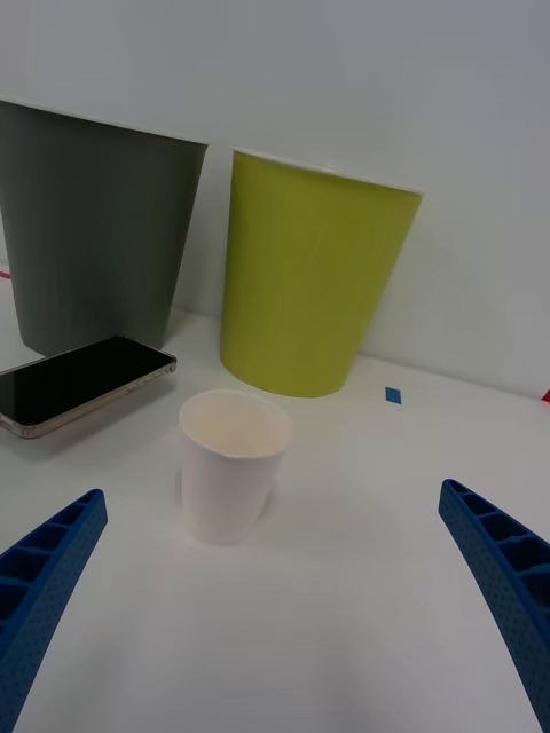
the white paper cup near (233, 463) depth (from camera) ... 0.251 m
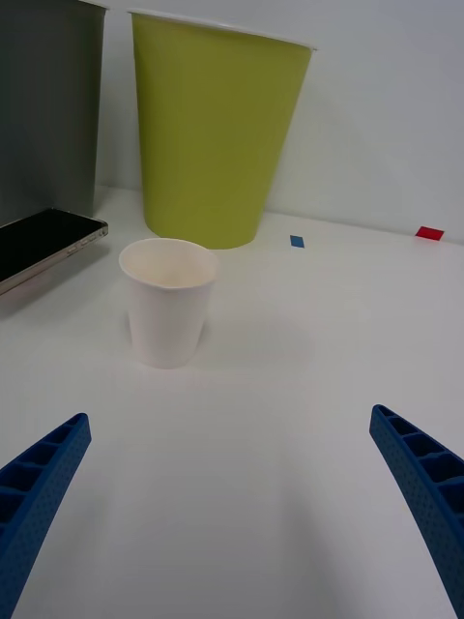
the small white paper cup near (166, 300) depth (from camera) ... 0.251 m
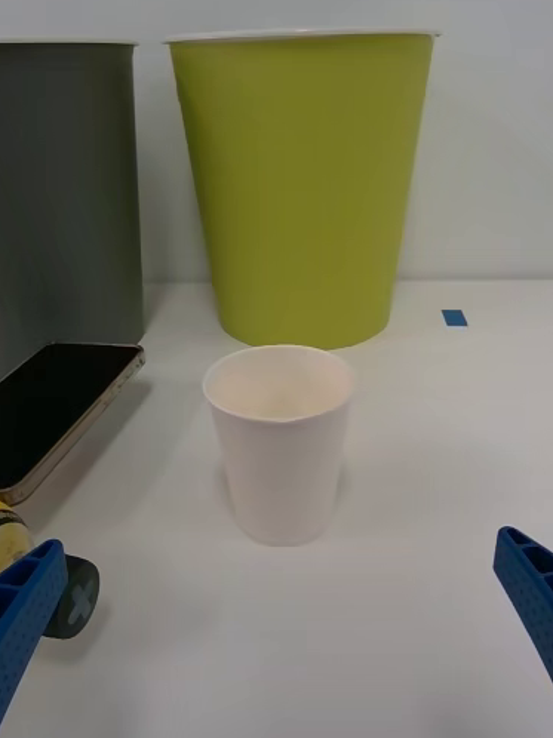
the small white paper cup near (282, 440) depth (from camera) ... 0.248 m
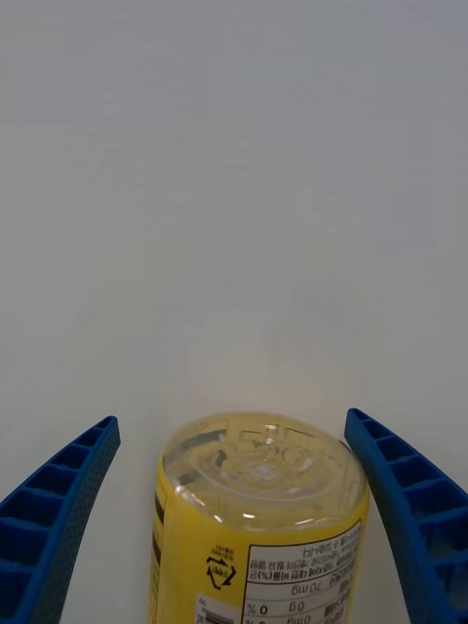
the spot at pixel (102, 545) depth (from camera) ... 0.204 m
